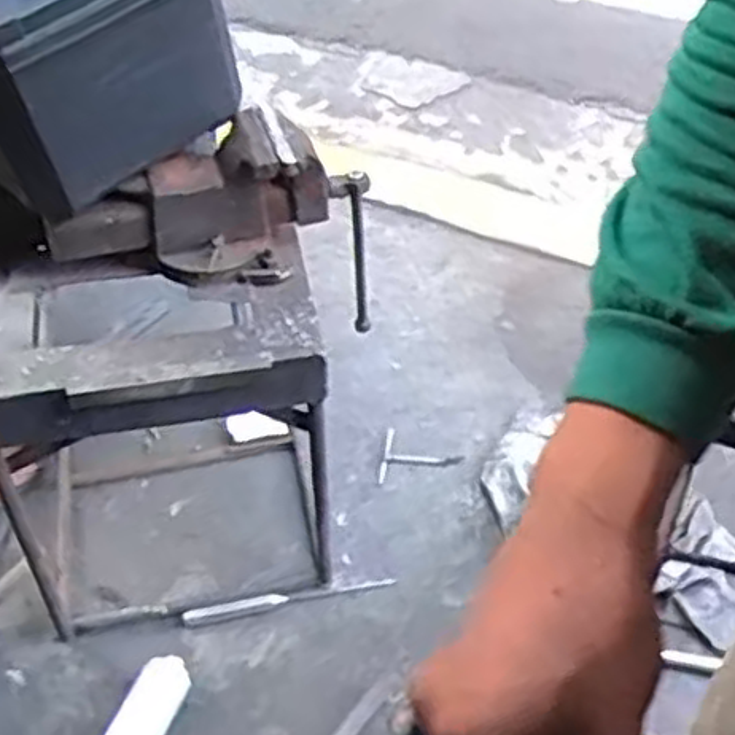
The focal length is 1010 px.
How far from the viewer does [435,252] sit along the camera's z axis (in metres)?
1.983

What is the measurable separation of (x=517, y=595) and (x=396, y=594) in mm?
1132

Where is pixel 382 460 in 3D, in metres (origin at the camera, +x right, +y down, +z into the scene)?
(0.026, 0.149, 1.625)

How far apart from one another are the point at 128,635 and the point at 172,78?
0.760 meters

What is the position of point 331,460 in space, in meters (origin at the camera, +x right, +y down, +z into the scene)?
(-0.055, 0.146, 1.603)

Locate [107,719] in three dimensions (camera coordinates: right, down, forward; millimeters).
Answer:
(-338, 459, 1337)

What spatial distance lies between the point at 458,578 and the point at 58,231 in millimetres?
734

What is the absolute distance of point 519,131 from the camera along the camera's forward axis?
2.413 m

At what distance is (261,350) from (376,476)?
521 millimetres

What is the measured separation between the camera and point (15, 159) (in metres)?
1.054

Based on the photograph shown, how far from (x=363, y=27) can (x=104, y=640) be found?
1.838m

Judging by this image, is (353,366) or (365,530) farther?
(353,366)

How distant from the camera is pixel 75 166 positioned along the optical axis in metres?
1.098

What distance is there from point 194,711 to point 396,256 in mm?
960

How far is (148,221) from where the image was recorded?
1.210 metres

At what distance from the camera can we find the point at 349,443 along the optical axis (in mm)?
1645

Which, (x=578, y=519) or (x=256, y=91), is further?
(x=256, y=91)

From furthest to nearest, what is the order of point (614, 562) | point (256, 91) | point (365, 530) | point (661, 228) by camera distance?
1. point (256, 91)
2. point (365, 530)
3. point (661, 228)
4. point (614, 562)

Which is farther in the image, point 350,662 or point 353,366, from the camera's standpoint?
point 353,366

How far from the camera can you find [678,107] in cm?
38.2

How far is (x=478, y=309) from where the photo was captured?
1887mm

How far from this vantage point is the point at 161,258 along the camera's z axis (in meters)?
1.223

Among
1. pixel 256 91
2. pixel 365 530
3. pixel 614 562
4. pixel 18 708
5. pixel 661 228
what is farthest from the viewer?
pixel 256 91
